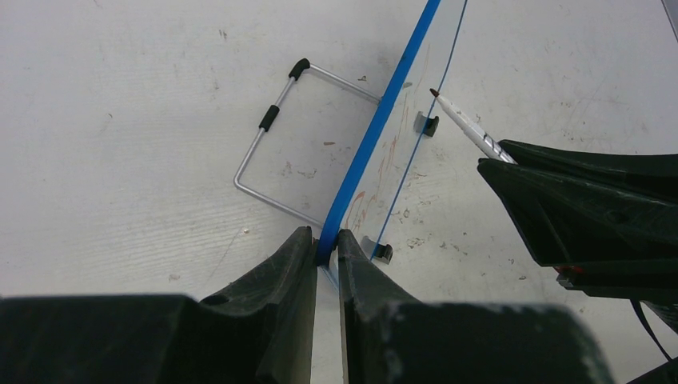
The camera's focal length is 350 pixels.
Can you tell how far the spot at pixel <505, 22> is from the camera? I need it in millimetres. Looks like 491 millimetres.
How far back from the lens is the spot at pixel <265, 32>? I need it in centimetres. I'd say 36.7 centimetres.
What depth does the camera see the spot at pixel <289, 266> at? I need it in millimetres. The camera is 98 millimetres from the spot at pixel <289, 266>.
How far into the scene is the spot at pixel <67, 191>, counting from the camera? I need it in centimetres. Somewhere near 28.0 centimetres.
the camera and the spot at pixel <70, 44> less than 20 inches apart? yes
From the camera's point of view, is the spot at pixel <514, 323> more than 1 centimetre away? yes
